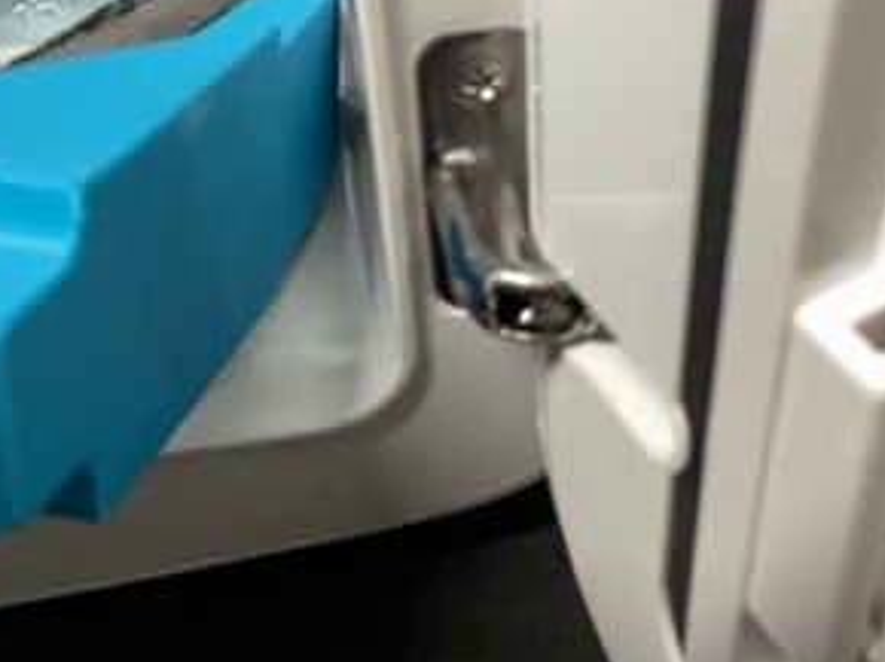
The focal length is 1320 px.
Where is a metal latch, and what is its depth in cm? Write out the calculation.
Pixel: (489, 260)
Edge pixels: (448, 39), (527, 340)
Size in the image = sqrt((527 - 448)^2 + (340 - 39)^2) = 311 px
Actual size ≈ 2.9 cm
Depth = focal length * actual size / size in the image = 1320 * 2.9 / 311 = 12.3 cm
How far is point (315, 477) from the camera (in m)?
0.158
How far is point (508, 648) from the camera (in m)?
0.158
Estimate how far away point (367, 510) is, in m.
0.164
